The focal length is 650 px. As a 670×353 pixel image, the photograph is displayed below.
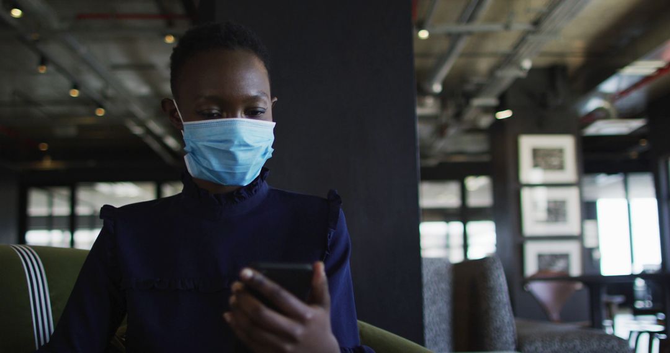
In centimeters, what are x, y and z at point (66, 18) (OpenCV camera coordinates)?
(-256, -151, 620)

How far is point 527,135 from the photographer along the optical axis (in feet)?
27.9

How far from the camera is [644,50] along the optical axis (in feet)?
24.3

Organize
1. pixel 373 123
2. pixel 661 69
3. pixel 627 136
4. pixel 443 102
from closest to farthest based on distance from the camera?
pixel 373 123 → pixel 661 69 → pixel 443 102 → pixel 627 136

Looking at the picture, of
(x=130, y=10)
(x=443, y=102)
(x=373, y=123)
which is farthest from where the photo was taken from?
(x=443, y=102)

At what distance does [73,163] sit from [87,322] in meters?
13.0

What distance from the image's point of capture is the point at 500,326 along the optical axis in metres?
2.35

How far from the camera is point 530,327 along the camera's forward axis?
263 centimetres

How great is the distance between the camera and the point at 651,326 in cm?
601

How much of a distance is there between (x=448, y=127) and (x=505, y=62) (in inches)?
115

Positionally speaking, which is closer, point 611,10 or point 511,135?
point 611,10

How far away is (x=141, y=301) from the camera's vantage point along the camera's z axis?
118cm

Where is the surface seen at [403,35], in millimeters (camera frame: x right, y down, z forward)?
(235, -485, 2229)

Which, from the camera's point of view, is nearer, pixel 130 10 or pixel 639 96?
pixel 130 10

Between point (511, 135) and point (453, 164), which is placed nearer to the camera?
point (511, 135)

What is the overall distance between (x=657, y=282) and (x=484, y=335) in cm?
247

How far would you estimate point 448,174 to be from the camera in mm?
14523

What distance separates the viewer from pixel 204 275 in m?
1.20

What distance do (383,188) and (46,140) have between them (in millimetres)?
11560

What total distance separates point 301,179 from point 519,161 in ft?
22.1

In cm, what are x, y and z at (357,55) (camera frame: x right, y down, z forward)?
(8, -41, 221)

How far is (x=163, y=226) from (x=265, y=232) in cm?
20

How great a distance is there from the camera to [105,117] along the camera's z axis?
405 inches
